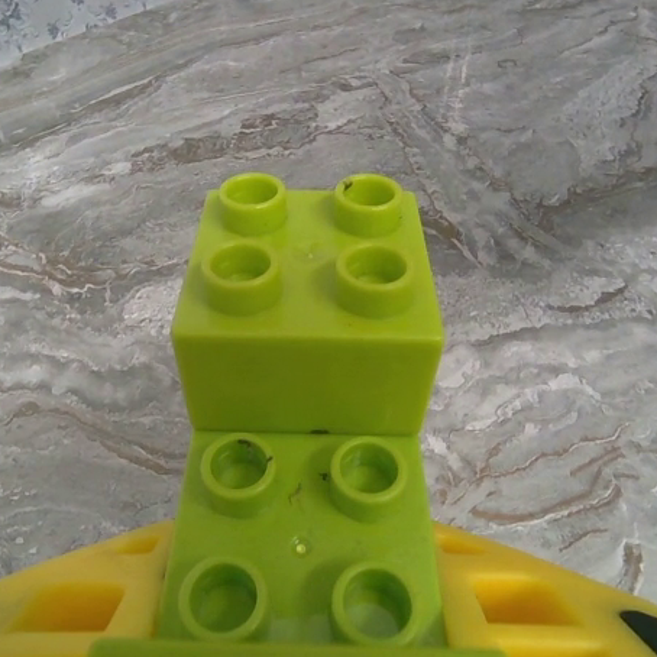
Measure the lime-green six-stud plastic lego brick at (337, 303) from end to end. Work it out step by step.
True span ≈ 3.0 cm
Opposite edges: (180, 300), (438, 306)
Apparent span = sqrt((438 - 180)^2 + (306 - 300)^2) = 258 px
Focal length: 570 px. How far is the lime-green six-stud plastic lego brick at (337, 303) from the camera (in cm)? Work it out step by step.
Distance = focal length * true span / apparent span = 570 * 3.0 / 258 = 6.6 cm
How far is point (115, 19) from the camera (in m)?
0.47
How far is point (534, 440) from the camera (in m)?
0.21
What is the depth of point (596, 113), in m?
0.34
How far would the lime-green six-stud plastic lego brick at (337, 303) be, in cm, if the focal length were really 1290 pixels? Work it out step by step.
Distance = focal length * true span / apparent span = 1290 * 3.0 / 258 = 15.0 cm
